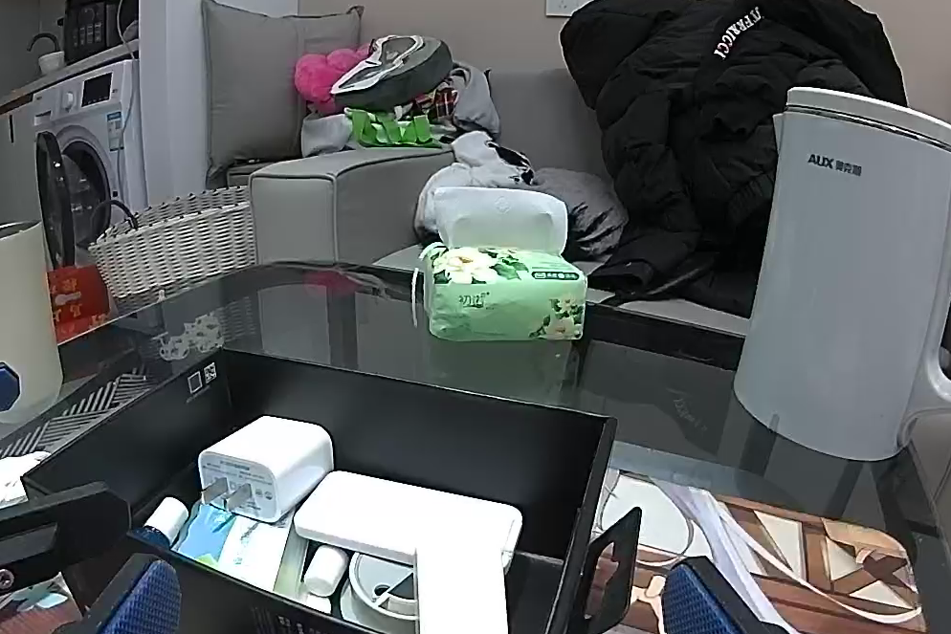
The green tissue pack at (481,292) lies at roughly 42.7 cm from the camera.
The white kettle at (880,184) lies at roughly 23.7 cm from the camera.
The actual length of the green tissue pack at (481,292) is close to 12.5 cm.
